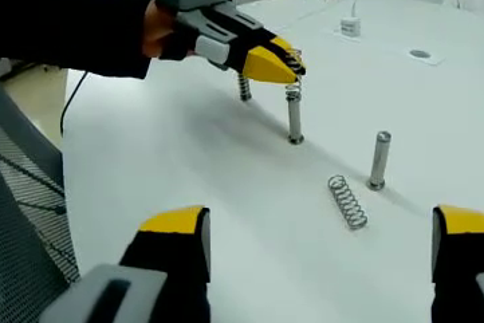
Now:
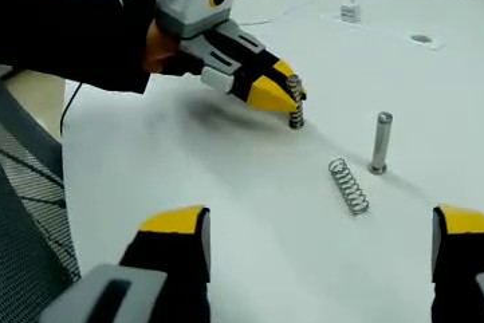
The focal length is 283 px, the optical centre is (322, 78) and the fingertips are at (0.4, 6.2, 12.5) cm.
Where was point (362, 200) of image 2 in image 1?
[360, 216]
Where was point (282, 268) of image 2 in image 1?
[280, 279]
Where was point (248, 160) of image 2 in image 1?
[248, 172]
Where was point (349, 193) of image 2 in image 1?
[348, 209]
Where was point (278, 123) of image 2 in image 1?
[278, 139]
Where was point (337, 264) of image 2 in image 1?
[335, 277]
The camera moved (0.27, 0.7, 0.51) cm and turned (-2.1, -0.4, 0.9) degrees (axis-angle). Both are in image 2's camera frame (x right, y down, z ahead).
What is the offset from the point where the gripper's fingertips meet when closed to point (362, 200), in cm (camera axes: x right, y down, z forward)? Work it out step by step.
Match in image 1: (360, 216)
Lens distortion: too large to triangulate
Depth by eye ≈ 19.5 cm
Right of the camera ≈ 3.0 cm
Down from the camera ≈ 9.1 cm
Offset = (right, down, depth) − fingertips = (3.0, 9.1, 19.5) − (0.4, 6.2, 12.5) = (2.6, 2.9, 7.0) cm
Between the fingers? no
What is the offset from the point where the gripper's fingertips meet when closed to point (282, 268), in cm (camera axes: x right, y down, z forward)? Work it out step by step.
Match in image 1: (280, 279)
Lens distortion: too large to triangulate
Depth by eye ≈ 15.4 cm
Right of the camera ≈ -2.6 cm
Down from the camera ≈ 12.5 cm
Offset = (right, down, depth) − fingertips = (-2.6, 12.5, 15.4) − (0.4, 6.2, 12.5) = (-3.0, 6.3, 2.9) cm
Between the fingers? no
